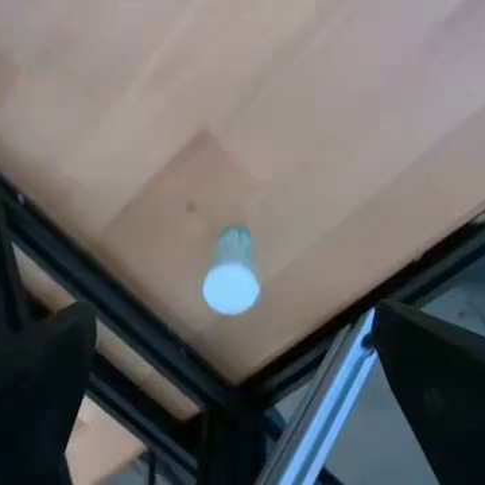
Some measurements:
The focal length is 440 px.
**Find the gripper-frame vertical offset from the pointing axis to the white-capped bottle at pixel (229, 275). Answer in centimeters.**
It's 2.8 cm down in the gripper's frame.

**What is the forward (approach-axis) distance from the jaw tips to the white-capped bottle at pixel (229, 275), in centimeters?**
Something like 9.4 cm.

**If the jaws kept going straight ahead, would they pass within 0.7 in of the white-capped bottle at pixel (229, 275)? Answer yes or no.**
no

